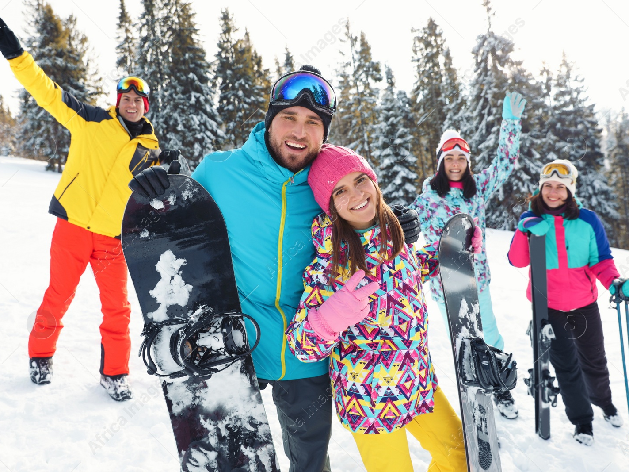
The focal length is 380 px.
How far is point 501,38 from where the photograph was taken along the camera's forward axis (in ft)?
57.2

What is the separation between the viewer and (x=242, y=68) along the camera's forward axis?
18695mm

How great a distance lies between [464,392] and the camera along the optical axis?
6.52ft

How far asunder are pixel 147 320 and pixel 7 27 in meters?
2.42

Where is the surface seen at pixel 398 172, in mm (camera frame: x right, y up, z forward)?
(4039, 3061, 18431)

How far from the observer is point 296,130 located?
1.87 m

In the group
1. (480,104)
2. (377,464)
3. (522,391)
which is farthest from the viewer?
(480,104)

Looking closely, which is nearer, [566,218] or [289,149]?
[289,149]

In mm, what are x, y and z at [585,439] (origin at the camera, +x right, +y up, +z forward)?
(1990, -1500, 2831)

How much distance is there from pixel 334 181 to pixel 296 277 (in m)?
0.51

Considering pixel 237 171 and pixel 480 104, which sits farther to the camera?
pixel 480 104

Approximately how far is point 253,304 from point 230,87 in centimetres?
1899

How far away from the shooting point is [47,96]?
9.59 ft

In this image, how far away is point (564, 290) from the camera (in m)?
2.94

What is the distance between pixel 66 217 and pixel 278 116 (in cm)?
205

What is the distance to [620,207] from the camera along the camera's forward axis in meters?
22.1

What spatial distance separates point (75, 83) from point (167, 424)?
71.8 ft

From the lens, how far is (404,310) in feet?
5.58

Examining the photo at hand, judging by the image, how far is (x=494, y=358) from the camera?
1963mm

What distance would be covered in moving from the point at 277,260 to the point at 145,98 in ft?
7.68

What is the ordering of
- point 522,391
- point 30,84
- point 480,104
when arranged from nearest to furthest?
point 30,84
point 522,391
point 480,104

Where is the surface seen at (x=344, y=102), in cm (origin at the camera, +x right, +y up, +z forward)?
(167, 754, 2144)

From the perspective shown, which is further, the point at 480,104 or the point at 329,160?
the point at 480,104
